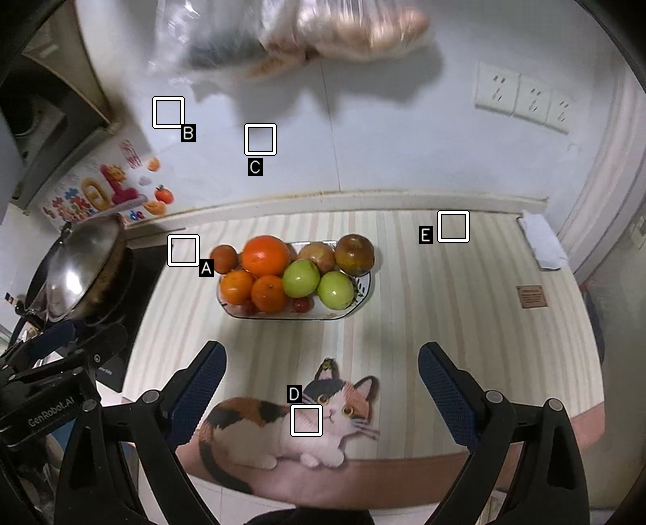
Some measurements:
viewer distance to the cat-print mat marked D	313 millimeters
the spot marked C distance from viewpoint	419 millimeters
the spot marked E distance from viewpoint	475 millimeters
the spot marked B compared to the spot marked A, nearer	The spot marked B
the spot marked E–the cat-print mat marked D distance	463 millimeters
